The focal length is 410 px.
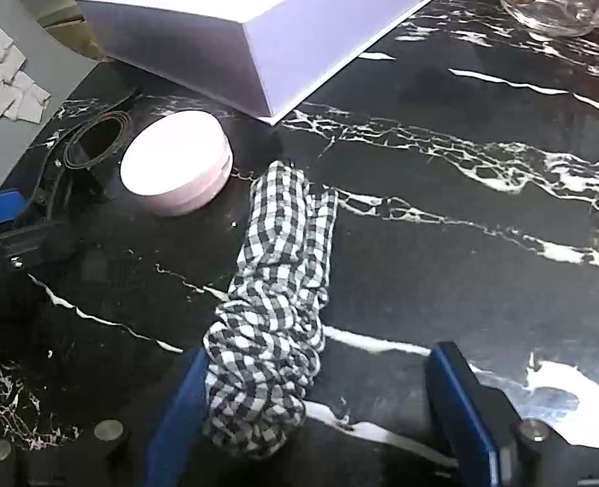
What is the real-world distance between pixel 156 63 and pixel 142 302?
0.165m

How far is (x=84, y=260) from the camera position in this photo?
18.0cm

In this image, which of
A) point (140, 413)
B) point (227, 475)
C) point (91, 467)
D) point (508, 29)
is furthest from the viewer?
point (508, 29)

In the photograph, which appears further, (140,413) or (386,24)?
(386,24)

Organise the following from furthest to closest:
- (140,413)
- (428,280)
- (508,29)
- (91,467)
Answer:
(508,29) → (428,280) → (140,413) → (91,467)

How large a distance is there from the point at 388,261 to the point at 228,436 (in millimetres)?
83

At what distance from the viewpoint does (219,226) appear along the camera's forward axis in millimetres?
172

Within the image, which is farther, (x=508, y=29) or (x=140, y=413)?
(x=508, y=29)

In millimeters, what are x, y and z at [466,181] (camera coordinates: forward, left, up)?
(158, -69, 26)

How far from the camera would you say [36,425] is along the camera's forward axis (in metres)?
0.139

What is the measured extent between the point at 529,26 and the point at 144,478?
298 millimetres

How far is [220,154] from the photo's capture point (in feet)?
0.558

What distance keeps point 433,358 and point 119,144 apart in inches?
6.48

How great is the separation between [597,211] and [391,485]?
0.134 m

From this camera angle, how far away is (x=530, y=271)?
132 mm

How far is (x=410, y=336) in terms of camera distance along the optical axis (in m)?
0.131

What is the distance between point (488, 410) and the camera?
0.081 m

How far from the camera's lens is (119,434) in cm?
7.4

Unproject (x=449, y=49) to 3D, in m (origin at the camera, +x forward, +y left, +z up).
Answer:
(0.207, -0.086, 0.113)

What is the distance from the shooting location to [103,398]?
14.1 centimetres

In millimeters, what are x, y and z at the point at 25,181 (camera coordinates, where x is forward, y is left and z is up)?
(231, 188, 42)

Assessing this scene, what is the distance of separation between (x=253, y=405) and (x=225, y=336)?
0.071 ft

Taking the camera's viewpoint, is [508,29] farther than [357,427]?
Yes
